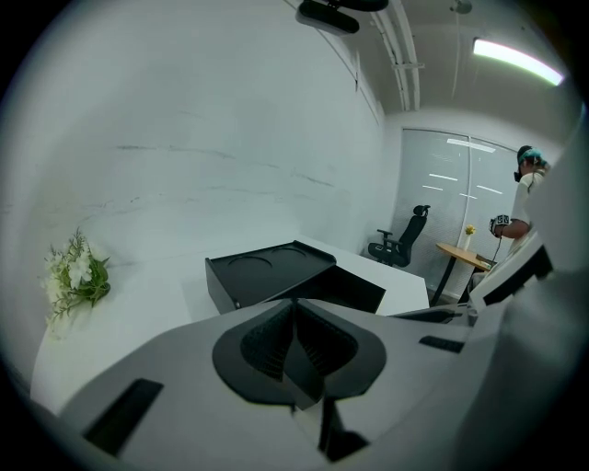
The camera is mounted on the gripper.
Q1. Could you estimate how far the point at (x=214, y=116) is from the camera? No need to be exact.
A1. 29 cm

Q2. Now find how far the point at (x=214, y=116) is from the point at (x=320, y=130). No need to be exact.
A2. 55 cm

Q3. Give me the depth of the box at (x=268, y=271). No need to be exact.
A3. 23 cm

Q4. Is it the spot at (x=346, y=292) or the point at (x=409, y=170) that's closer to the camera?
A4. the spot at (x=346, y=292)

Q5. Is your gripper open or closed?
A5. It looks closed.

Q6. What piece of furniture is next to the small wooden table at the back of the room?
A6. A black office chair.

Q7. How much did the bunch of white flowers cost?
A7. Can't tell from the photo.

